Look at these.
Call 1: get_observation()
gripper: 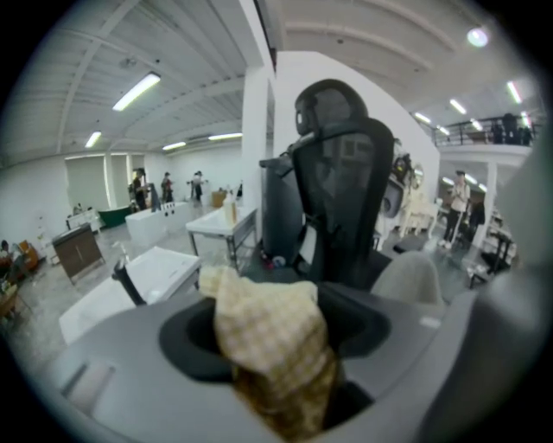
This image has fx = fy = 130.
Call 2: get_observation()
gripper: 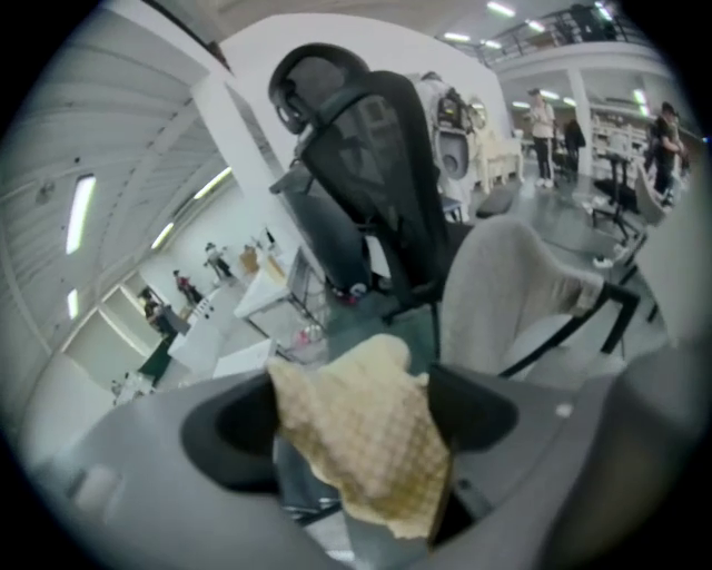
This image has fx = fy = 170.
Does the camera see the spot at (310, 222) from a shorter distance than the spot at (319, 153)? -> No
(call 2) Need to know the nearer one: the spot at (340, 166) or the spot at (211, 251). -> The spot at (340, 166)
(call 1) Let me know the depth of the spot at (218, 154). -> 4.22m
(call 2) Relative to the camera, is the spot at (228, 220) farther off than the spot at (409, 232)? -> Yes
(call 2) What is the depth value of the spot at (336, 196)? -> 0.60m
